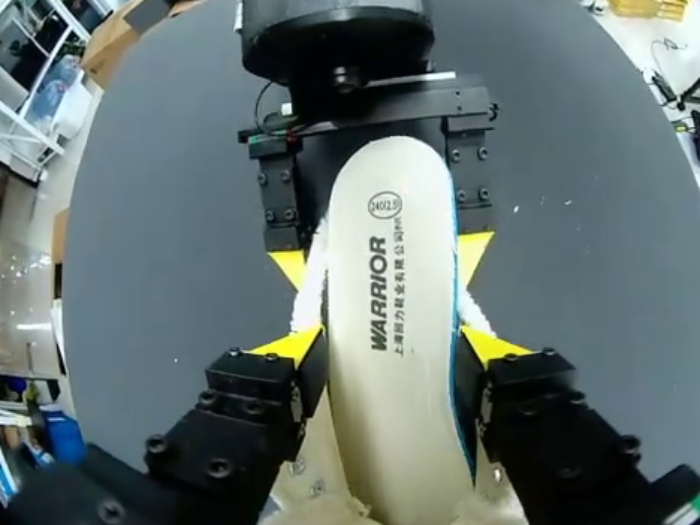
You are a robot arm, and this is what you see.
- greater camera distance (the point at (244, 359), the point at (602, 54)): the point at (602, 54)
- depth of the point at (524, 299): 6.6 in
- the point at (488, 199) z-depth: 5.6 in
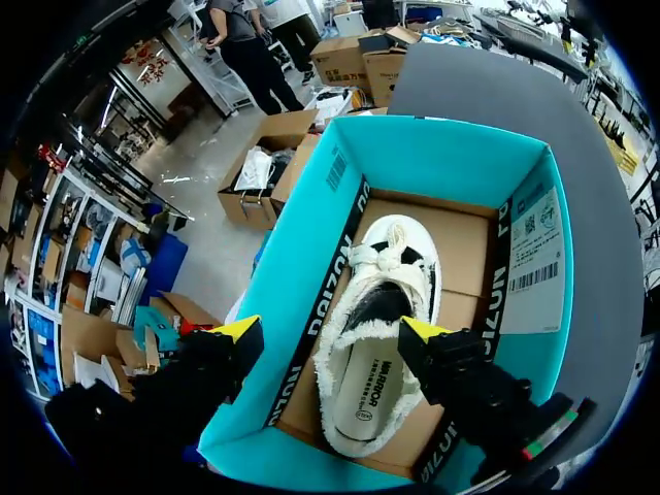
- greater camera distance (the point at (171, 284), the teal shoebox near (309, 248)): the point at (171, 284)
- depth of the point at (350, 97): 52.8 in
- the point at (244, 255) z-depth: 52.3 in
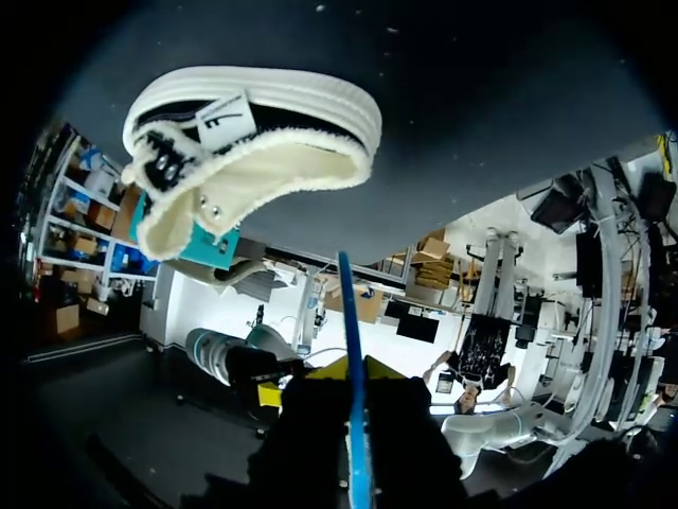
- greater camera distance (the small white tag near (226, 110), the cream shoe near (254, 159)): the cream shoe
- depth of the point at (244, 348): 12.7 in
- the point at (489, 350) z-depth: 60.4 in
